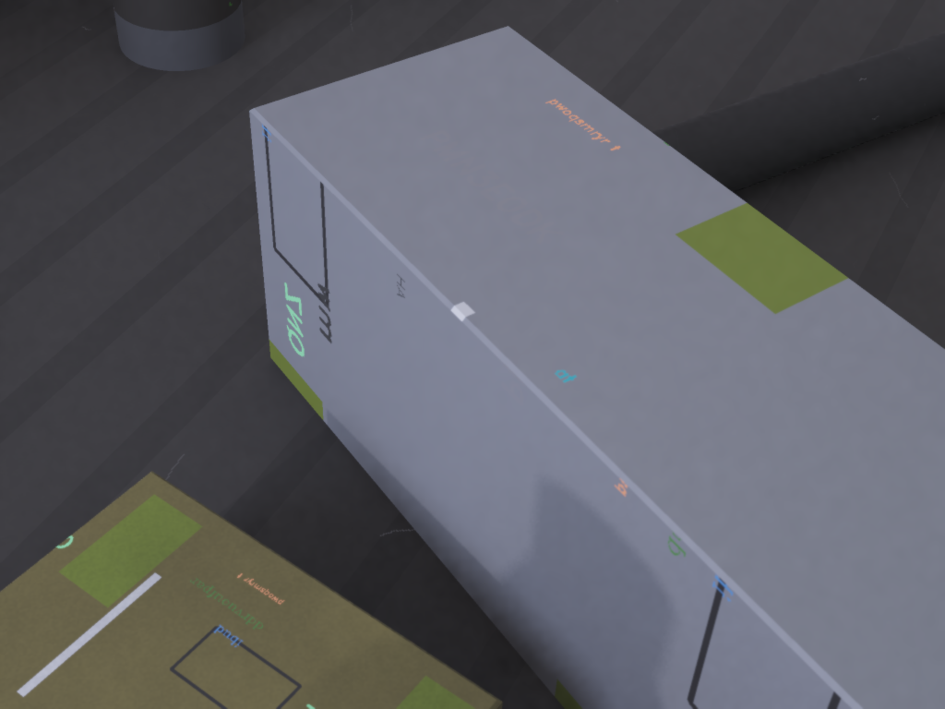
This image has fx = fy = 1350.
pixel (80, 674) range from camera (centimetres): 24.4
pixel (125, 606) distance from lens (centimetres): 25.5
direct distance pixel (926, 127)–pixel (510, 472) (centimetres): 25.1
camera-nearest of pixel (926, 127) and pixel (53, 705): pixel (53, 705)
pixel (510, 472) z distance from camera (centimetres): 25.5
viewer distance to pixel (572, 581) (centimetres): 25.0
